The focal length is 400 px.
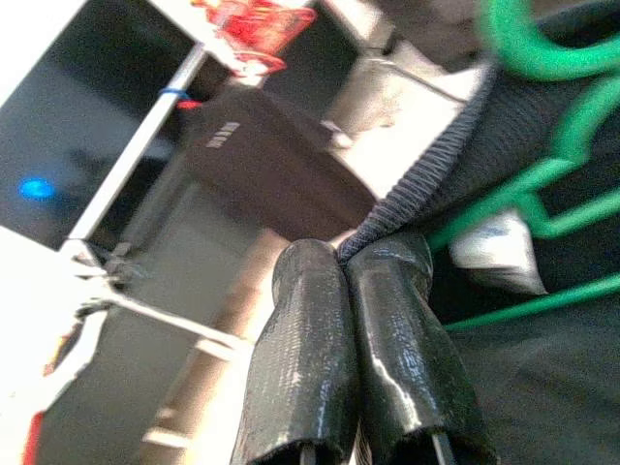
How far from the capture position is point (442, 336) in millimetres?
60

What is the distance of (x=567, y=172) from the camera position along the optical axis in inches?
3.73

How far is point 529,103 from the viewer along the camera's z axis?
80 millimetres

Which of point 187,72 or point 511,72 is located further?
point 187,72

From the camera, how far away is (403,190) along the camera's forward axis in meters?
0.081

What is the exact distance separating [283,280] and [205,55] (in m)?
1.029

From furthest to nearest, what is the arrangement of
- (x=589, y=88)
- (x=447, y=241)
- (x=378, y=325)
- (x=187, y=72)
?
(x=187, y=72) → (x=447, y=241) → (x=589, y=88) → (x=378, y=325)

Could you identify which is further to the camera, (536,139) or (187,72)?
(187,72)

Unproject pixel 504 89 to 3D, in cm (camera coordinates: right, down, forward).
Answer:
(3.9, -2.9, 8.0)

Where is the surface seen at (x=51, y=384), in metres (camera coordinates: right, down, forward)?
(-0.730, 0.425, 1.083)

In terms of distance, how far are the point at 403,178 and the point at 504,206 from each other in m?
0.029

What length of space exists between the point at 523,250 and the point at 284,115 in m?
0.903

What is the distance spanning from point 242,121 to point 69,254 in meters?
0.537

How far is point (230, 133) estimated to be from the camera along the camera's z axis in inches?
38.00

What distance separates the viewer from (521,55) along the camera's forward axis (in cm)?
7.3

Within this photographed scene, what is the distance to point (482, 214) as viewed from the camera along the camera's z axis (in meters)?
0.097

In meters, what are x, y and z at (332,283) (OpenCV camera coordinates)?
(0.004, 0.009, 0.070)

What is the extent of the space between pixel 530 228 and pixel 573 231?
0.012 meters

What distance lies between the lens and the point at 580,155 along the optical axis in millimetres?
92

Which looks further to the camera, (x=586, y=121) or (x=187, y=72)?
(x=187, y=72)

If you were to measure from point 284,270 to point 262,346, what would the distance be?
1.8cm

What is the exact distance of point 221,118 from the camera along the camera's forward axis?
0.949 m

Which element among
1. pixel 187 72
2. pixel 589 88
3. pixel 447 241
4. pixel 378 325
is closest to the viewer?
pixel 378 325
